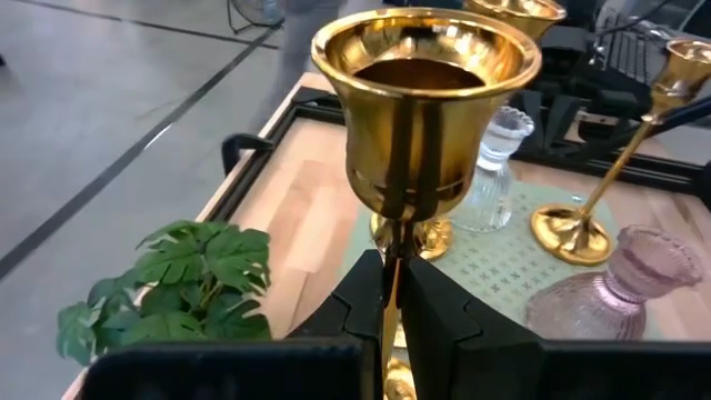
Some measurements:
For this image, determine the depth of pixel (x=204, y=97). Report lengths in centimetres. 214.1
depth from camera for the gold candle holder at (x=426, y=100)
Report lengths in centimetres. 6.4
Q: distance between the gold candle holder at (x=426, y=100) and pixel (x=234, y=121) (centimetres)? 210.6
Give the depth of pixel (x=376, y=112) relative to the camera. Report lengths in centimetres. 6.8
